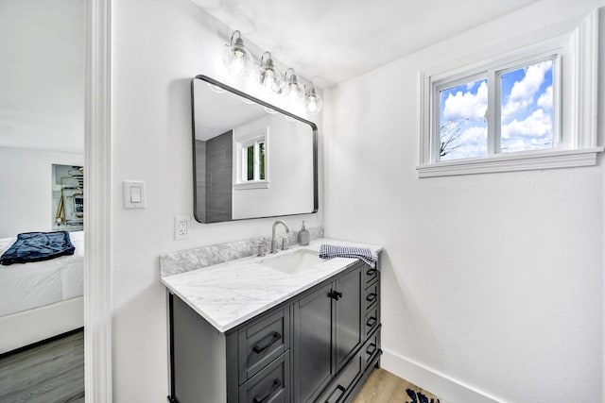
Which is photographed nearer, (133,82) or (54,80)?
(133,82)

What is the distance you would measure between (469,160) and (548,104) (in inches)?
18.4

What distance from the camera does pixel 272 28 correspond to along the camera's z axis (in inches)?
54.9

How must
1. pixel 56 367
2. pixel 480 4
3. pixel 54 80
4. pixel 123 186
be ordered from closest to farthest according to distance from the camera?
1. pixel 123 186
2. pixel 480 4
3. pixel 56 367
4. pixel 54 80

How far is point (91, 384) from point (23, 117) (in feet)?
11.6

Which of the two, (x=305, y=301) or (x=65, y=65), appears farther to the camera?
(x=65, y=65)

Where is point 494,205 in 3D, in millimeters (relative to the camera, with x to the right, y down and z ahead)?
(1120, 22, 1303)

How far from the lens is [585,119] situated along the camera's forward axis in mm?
1061

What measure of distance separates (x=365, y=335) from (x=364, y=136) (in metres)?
1.49

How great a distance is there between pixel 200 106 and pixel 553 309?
84.3 inches

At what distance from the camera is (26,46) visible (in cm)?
151

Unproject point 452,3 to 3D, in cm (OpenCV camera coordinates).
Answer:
(81, -107, 121)

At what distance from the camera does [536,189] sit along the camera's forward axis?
1.19 meters

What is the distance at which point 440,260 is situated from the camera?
4.88 ft

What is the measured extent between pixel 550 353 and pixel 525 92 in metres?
1.44

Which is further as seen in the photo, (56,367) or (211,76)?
(56,367)

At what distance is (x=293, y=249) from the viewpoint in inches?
66.2

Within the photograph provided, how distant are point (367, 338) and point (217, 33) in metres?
2.19

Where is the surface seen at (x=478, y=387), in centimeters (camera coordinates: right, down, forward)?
(108, 114, 137)

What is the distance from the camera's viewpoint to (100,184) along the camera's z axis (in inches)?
36.9

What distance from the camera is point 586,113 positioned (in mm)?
1058

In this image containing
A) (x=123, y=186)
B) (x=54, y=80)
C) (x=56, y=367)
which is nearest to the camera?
(x=123, y=186)

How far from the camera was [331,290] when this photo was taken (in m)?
1.21
